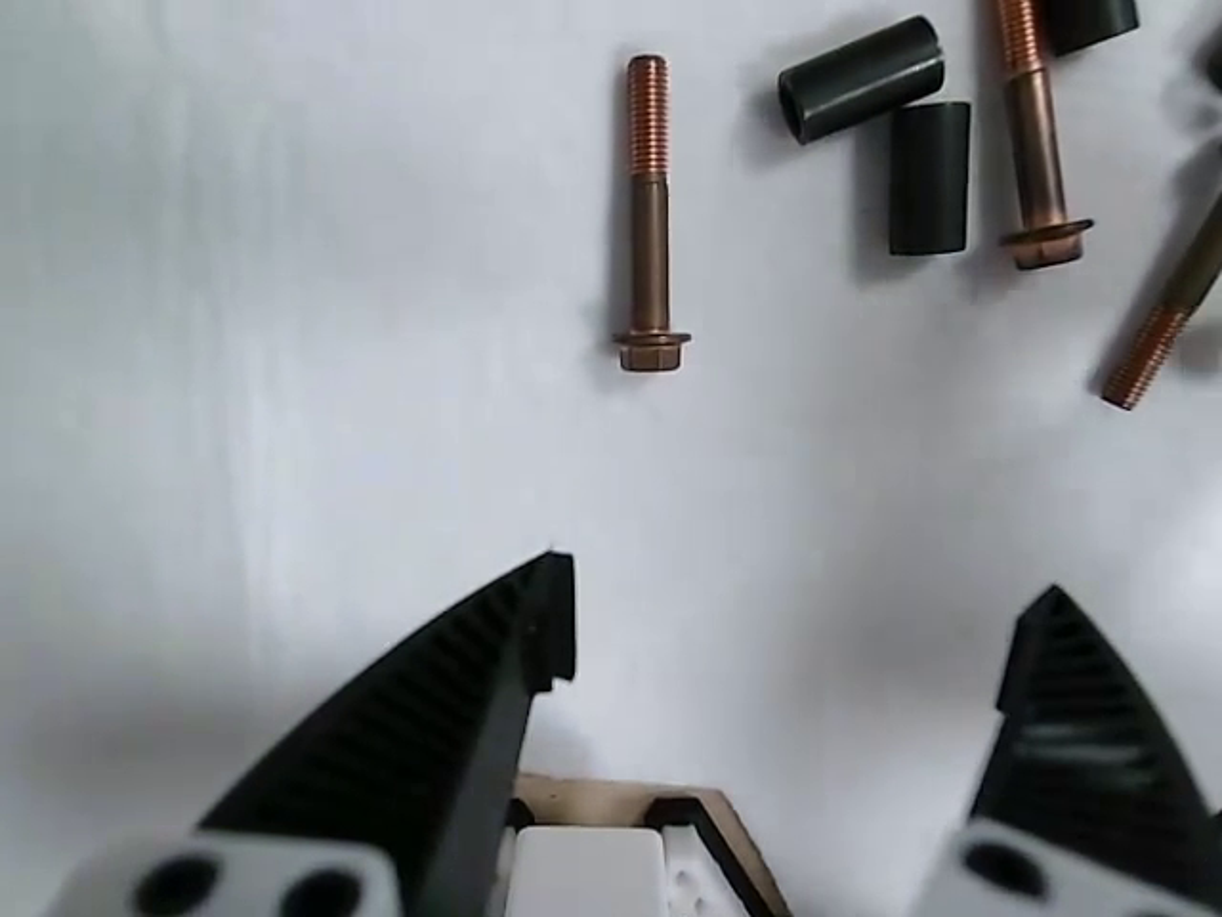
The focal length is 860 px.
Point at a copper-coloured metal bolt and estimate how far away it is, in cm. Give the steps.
Location: (652, 348)
Edge pixels: (653, 56), (653, 371)
Apparent span = 371 - 56 = 315 px
Physical span ≈ 7.4 cm
Depth = focal length × physical span / apparent span = 860 × 7.4 / 315 = 20.2 cm
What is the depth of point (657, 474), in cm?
23.3
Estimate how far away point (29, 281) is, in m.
0.219
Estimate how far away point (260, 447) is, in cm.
23.1
